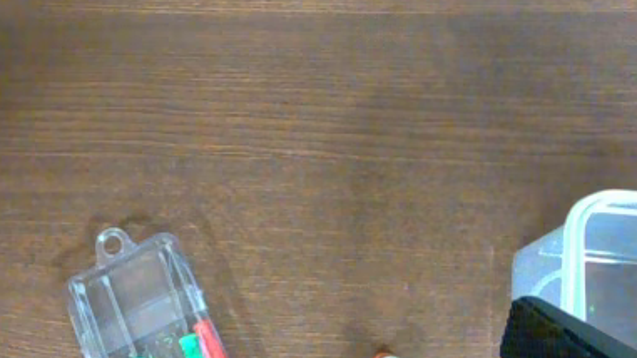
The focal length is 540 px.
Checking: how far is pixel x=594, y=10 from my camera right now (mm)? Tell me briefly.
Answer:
373 mm, roughly.
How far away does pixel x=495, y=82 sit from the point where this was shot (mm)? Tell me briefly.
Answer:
358 mm from the camera.
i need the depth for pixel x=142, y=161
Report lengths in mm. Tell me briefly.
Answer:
About 339 mm.
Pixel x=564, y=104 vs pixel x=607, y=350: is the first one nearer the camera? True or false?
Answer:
False.
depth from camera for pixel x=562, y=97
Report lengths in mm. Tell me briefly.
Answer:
Around 356 mm.
